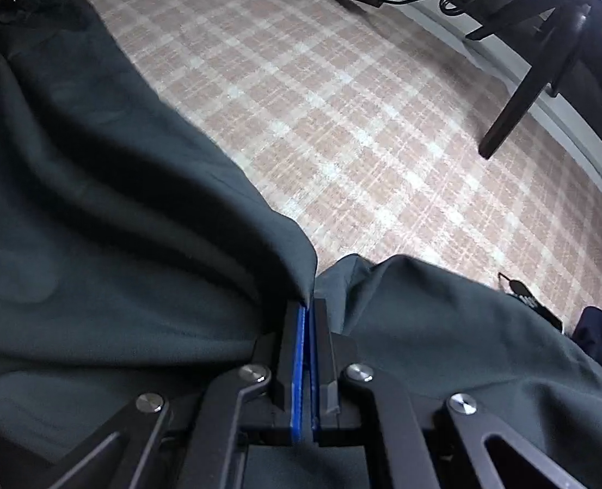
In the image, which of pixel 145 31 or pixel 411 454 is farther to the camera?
pixel 145 31

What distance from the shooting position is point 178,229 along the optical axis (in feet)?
0.442

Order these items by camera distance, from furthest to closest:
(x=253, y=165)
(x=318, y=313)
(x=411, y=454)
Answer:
(x=253, y=165), (x=318, y=313), (x=411, y=454)

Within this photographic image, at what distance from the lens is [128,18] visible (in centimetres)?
27.0

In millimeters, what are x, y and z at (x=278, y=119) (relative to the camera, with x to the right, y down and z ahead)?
(-18, -99, 253)

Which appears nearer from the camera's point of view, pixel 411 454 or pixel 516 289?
pixel 411 454

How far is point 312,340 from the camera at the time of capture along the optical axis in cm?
9.9

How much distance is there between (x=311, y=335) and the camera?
0.102 metres

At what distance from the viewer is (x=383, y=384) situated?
2.89 inches

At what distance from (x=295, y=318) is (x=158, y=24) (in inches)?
13.20

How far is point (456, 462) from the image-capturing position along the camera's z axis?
0.171 ft

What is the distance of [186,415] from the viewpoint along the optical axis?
6.5 centimetres

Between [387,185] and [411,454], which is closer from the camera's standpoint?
[411,454]

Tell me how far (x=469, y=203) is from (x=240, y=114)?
0.204 m

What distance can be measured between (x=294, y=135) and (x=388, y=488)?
0.242m

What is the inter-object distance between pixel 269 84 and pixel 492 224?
0.227 meters

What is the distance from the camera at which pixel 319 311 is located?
11.1cm

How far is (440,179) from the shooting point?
0.260m

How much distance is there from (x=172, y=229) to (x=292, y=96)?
0.181 meters

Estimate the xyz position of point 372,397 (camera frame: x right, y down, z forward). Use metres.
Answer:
(0.016, 0.035, 0.070)

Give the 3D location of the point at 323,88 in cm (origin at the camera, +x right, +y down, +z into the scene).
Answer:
(1.9, -13.6, 27.1)

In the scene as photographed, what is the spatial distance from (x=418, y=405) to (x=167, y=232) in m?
0.115

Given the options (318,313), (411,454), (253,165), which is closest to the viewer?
(411,454)
